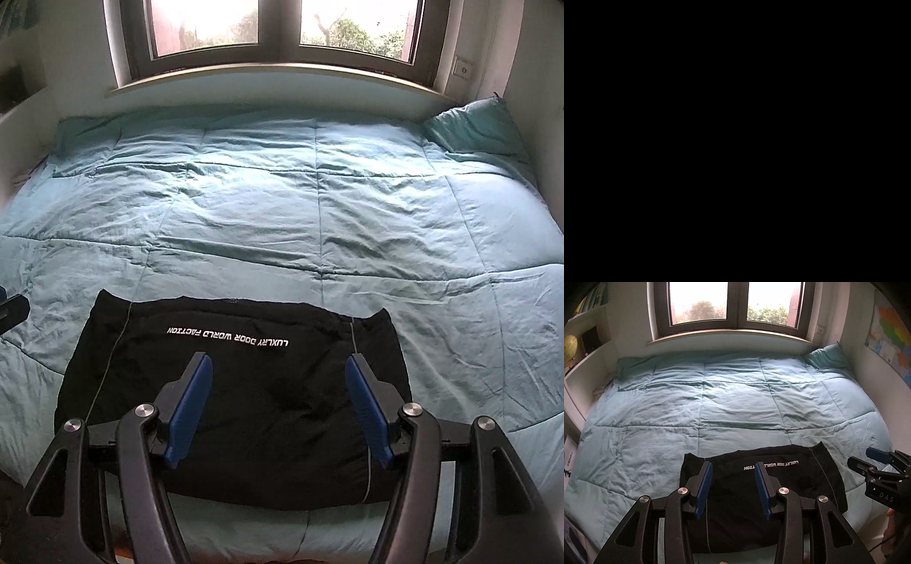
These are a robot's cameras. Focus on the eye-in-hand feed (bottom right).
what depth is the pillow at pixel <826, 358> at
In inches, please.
About 29.3 inches.
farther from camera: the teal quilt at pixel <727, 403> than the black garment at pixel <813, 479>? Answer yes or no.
yes
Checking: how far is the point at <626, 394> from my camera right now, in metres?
The depth is 0.676 metres.
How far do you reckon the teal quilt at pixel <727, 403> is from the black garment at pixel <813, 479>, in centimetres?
My estimate is 50.4 centimetres.
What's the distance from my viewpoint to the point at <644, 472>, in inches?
The point at <644, 472> sits about 15.9 inches away.
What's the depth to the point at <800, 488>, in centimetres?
The point at <800, 488> sits about 33.9 centimetres away.
